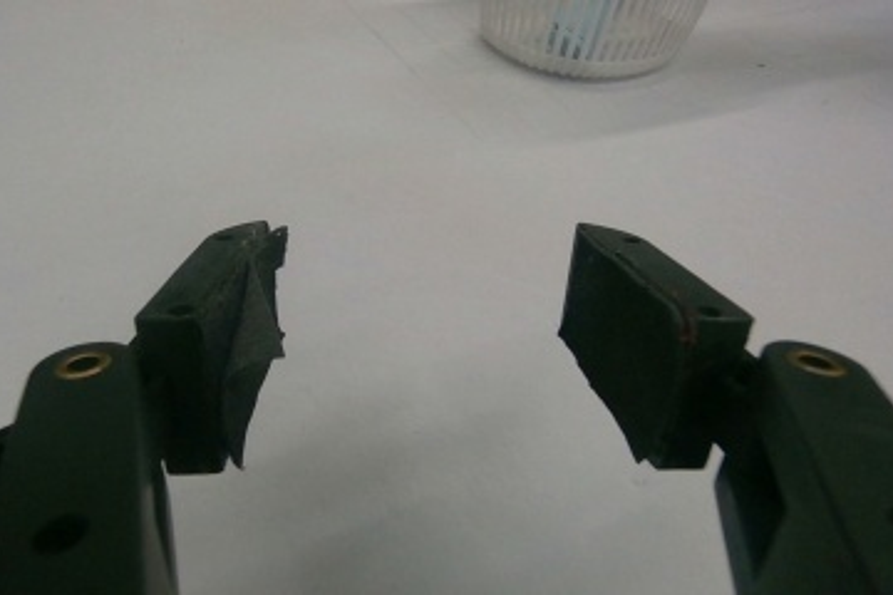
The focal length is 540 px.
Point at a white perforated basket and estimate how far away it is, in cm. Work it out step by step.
Pixel: (574, 38)
Opposite edges: (484, 38), (685, 38)
Size in pixels = 685 − 484 = 201 px
Physical size ≈ 11.0 cm
Depth = focal length × physical size / size in pixels = 540 × 11.0 / 201 = 29.6 cm
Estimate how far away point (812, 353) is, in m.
0.07
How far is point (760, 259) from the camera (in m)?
0.21
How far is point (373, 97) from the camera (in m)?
0.27
